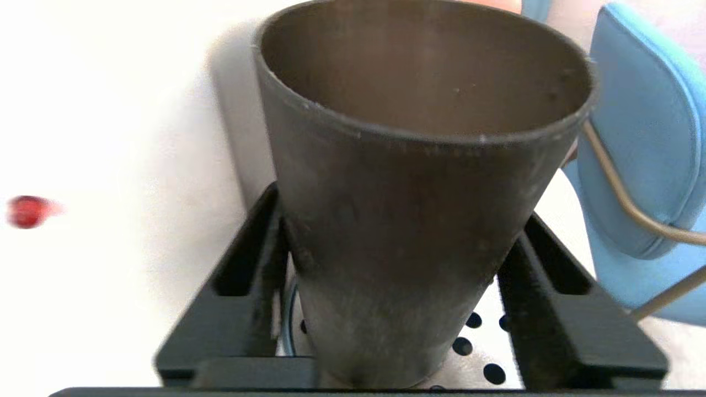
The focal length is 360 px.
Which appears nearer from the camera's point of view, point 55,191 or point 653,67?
point 55,191

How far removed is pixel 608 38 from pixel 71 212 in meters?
0.78

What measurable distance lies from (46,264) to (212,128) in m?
0.07

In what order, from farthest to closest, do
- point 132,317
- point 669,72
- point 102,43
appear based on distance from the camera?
point 669,72, point 132,317, point 102,43

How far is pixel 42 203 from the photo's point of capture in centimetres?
9.8

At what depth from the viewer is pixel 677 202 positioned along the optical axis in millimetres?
476

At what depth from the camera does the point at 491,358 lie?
0.16 metres

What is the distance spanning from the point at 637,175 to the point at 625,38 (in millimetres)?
213

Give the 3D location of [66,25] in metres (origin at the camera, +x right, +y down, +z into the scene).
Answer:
(-0.063, -0.039, 0.078)

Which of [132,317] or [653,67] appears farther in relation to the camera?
[653,67]

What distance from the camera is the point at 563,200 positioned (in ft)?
1.00

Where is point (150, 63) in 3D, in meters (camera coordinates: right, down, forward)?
(-0.051, -0.035, 0.091)

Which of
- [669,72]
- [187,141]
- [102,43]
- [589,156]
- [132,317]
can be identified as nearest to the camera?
[102,43]

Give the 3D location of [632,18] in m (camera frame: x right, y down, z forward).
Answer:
(0.437, -0.291, 0.566)

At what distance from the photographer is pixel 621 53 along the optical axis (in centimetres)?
56.7

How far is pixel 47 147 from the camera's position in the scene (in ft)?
0.30

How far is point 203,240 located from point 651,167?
60.5 centimetres

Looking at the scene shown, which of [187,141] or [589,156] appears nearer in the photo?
[187,141]

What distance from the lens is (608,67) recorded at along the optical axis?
24.48 inches

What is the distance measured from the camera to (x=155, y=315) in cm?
14.2

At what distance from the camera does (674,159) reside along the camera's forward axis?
463 mm

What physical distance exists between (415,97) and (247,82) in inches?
2.29

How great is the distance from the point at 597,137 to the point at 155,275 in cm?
77.5
